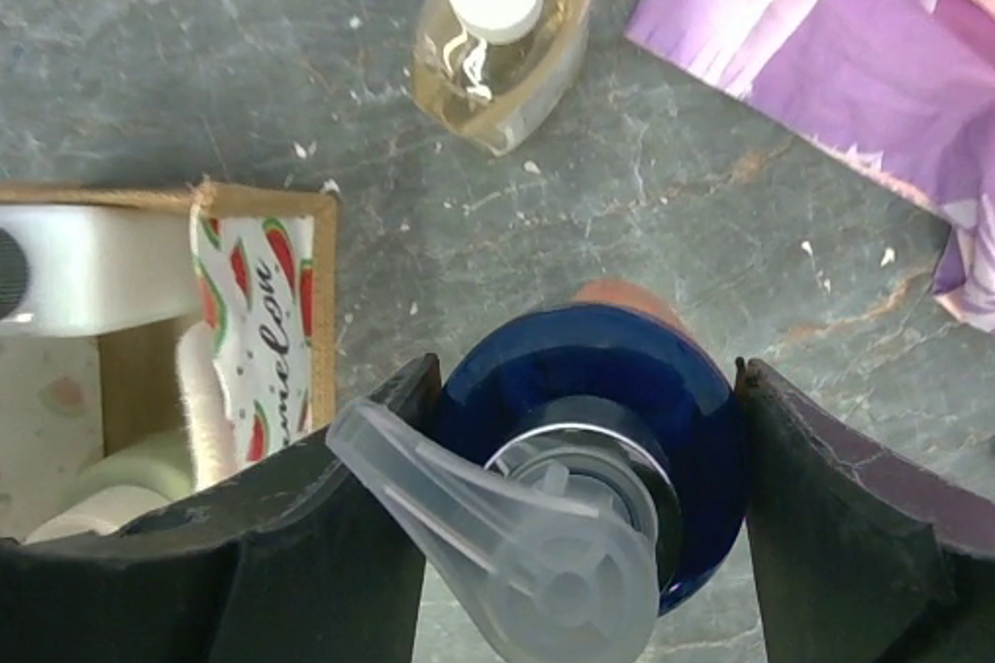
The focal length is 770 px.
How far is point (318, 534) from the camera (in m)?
0.078
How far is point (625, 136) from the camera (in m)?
0.425
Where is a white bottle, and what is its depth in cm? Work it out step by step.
Position in the image: (55, 267)
Endpoints: (85, 206), (85, 334)
Apparent size = 334 − 206 = 128 px
True size ≈ 4.4 cm
Depth = focal length × true size ÷ apparent size = 770 × 4.4 ÷ 128 = 26.5 cm
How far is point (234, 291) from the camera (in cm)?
30.0
